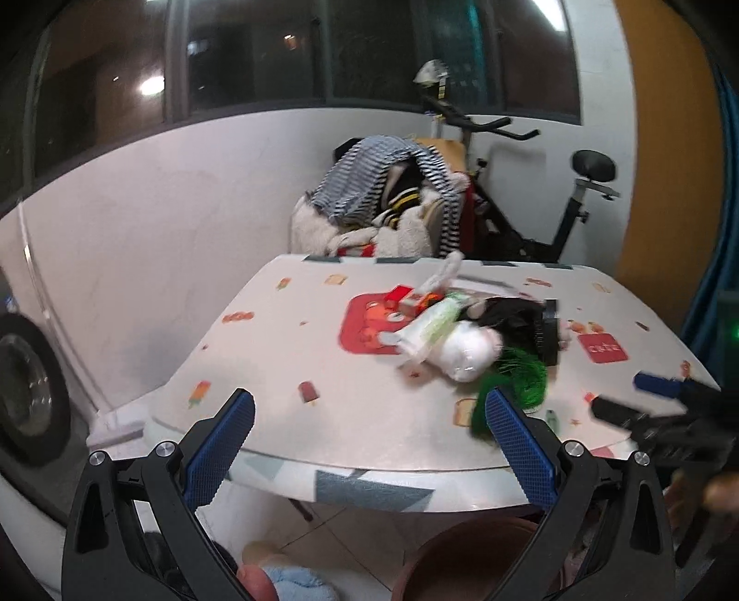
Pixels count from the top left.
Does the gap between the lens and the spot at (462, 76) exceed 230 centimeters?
No

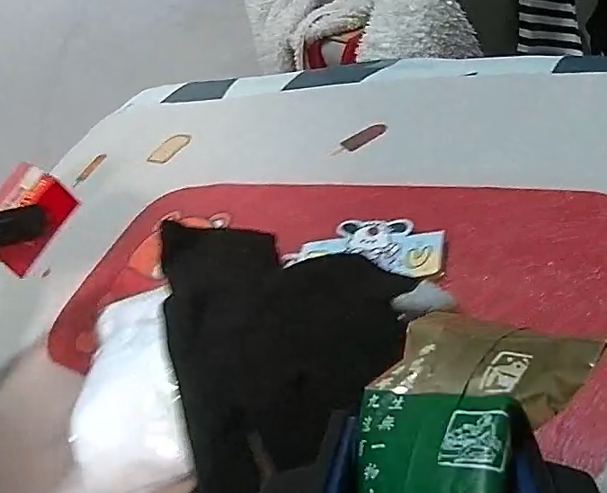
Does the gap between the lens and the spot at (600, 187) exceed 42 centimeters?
No

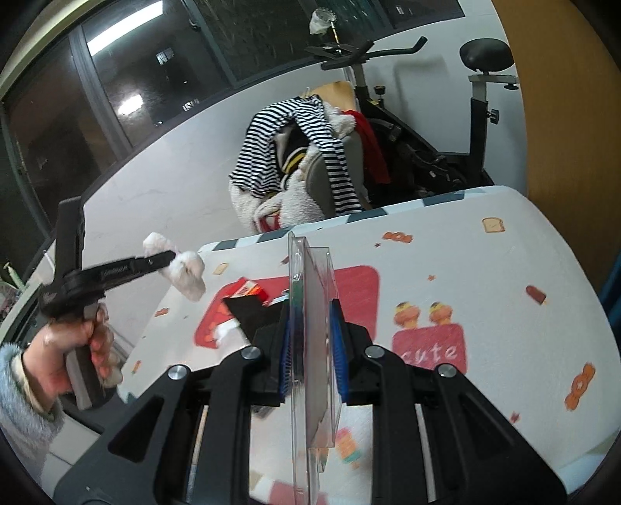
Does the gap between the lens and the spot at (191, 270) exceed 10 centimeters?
Yes

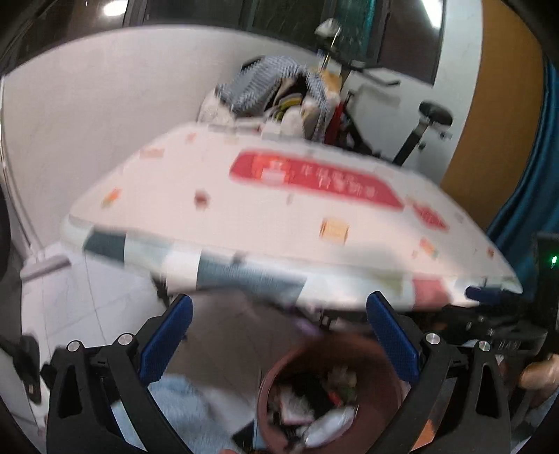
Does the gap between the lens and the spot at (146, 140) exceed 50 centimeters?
Yes

